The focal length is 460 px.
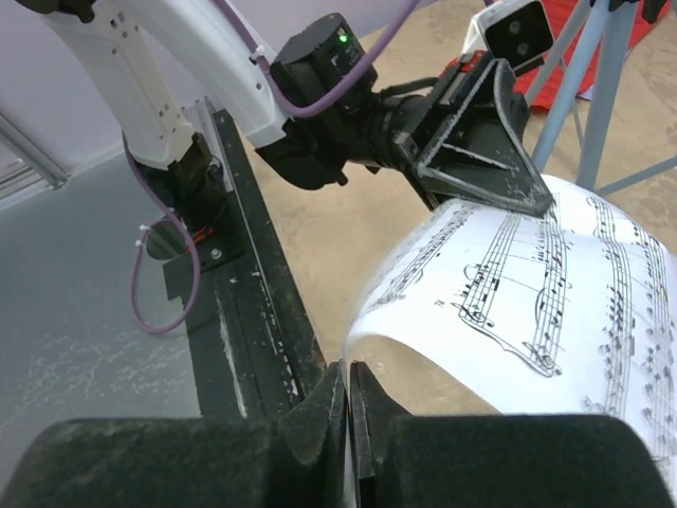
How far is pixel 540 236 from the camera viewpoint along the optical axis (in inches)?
8.58

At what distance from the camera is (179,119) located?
527 mm

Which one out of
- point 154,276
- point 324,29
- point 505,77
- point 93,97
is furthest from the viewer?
point 93,97

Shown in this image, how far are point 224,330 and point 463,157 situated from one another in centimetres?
38.5

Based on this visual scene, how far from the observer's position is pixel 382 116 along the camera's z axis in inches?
13.50

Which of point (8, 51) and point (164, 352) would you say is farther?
point (8, 51)

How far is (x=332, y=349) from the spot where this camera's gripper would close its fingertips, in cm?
37.7

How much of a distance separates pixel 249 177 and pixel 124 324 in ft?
0.911

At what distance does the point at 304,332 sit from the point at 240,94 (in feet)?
0.910

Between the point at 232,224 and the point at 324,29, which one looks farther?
the point at 232,224

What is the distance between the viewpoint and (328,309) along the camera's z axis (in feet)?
1.794

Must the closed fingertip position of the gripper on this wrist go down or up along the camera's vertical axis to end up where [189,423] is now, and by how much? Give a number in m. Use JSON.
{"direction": "up", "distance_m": 0.025}

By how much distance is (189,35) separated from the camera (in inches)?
13.74

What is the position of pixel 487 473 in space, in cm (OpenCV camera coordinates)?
(1.0, 1.5, 3.1)

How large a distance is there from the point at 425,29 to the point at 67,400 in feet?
2.588

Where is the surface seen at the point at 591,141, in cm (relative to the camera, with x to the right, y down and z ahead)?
(23.7, -10.5, 41.9)

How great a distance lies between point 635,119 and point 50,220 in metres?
0.908

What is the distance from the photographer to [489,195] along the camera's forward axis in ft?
0.859

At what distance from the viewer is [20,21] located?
2.222 feet

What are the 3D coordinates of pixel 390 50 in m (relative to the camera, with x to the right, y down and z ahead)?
(0.091, -0.353, 0.796)

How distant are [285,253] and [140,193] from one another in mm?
314

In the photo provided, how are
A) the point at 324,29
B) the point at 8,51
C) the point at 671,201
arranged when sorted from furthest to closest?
the point at 8,51
the point at 671,201
the point at 324,29

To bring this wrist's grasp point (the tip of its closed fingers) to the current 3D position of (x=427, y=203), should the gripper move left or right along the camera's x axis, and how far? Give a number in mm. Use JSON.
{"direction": "right", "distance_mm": 60}

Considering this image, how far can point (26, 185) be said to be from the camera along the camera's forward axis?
0.887 metres

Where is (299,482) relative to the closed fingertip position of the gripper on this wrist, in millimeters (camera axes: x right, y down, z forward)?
(-7, -15, -101)

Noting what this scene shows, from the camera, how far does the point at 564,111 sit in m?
0.343
